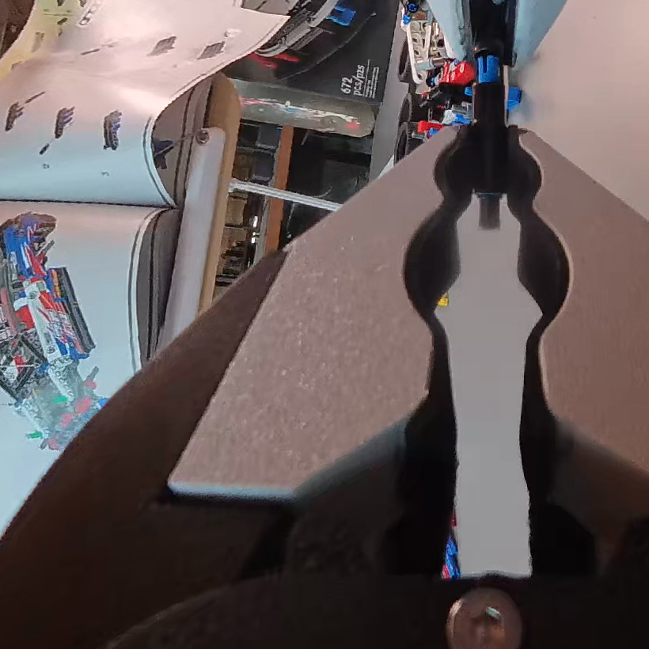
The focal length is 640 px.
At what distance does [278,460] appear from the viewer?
2.93 inches

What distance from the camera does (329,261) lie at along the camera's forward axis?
0.319 feet

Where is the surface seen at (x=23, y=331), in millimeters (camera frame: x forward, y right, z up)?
(532, -202, 4)

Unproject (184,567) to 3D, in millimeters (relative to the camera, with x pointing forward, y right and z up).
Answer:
(68, -11, -21)

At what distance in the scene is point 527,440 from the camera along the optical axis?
285mm

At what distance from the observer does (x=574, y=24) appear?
25.3 cm

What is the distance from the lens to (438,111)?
371 millimetres

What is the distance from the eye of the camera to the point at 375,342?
0.084m

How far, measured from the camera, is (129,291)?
493mm

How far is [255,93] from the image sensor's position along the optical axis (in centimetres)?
67.7

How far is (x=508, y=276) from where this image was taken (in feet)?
1.021
